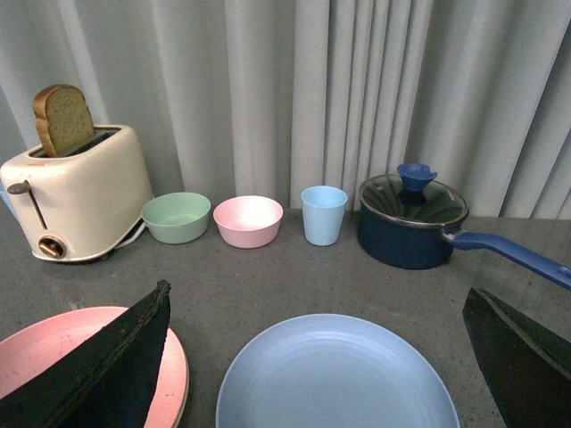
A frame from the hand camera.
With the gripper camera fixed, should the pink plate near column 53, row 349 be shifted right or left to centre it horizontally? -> right
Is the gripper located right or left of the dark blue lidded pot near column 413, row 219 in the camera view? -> left
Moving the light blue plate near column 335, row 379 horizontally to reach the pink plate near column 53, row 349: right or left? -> left
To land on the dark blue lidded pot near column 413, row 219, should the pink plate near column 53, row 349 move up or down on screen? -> up
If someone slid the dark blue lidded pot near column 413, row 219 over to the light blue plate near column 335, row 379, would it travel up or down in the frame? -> down
